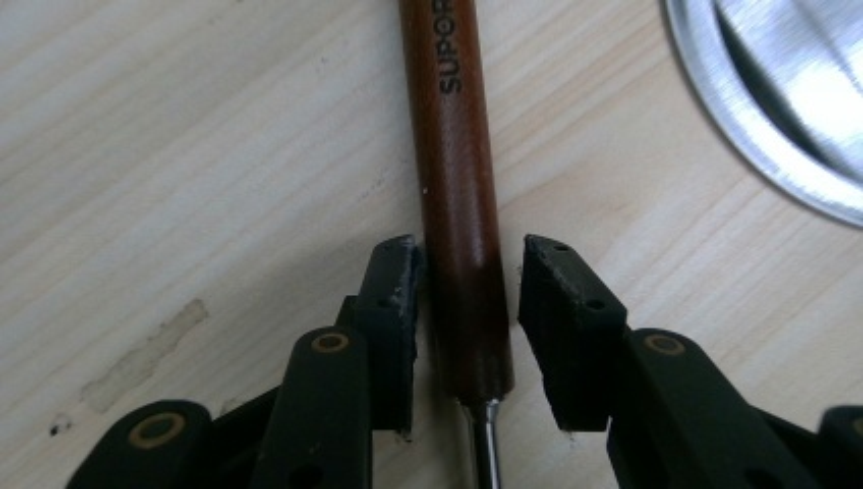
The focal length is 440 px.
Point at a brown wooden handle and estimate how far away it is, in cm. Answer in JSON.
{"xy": [438, 21], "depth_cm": 10.4}
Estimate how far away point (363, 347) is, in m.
0.067
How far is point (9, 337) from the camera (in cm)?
11.3
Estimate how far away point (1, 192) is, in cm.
11.2
